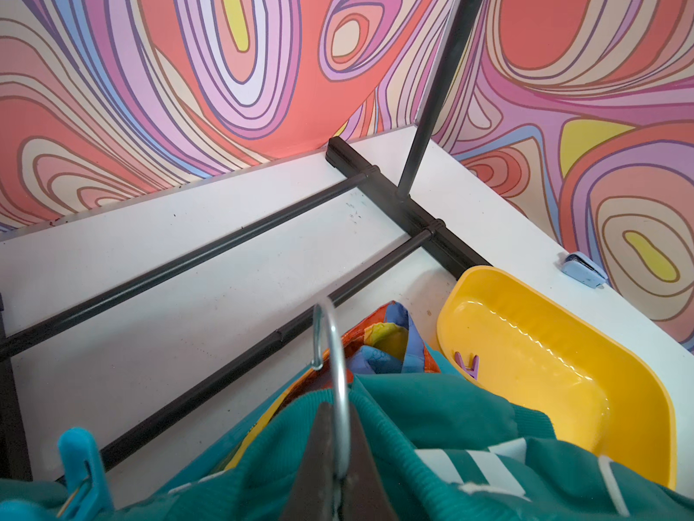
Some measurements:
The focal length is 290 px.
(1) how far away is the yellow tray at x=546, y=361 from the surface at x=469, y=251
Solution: 16.9 centimetres or so.
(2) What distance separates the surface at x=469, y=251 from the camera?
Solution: The depth is 45.8 centimetres.
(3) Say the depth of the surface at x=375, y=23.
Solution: It's roughly 53.9 centimetres from the lens.
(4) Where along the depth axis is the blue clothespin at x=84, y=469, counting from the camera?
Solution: Approximately 10.5 centimetres.
